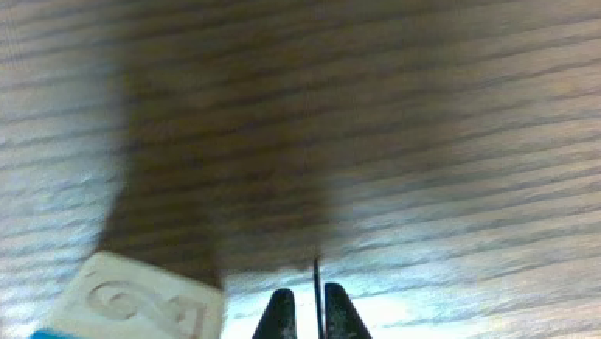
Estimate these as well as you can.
Operator: i need the depth for the point at (142,118)
Answer in mm.
Robot: 99 mm.
Operator: Distance of the point at (208,254) from the lens in mm?
Robot: 107 mm.
Operator: Please tell me the depth of the point at (33,61) as seen from the camera. Answer in mm.
Robot: 95 mm.
